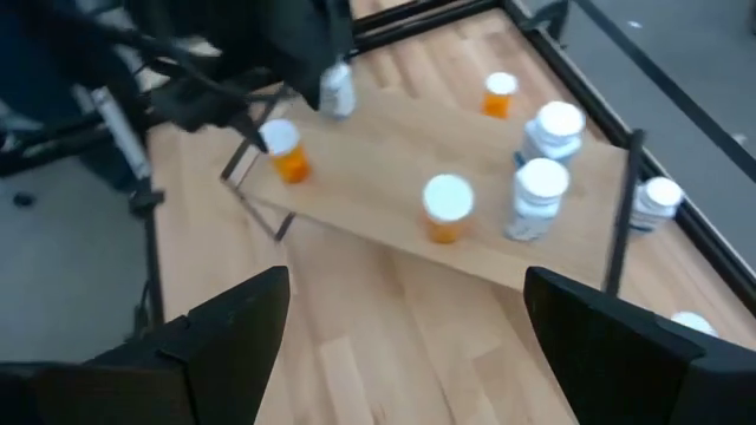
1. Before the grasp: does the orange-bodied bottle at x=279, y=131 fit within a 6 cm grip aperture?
Yes
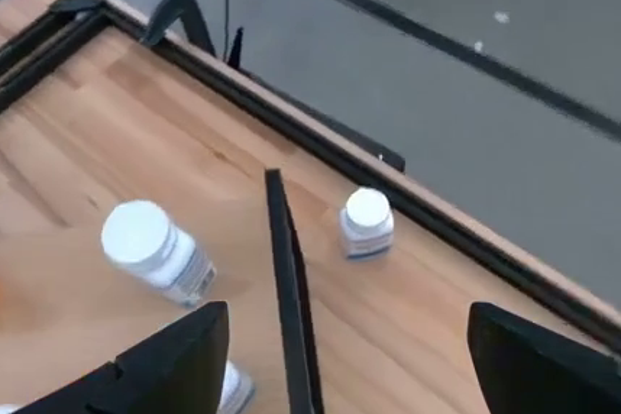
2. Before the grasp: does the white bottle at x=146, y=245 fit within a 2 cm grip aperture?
No
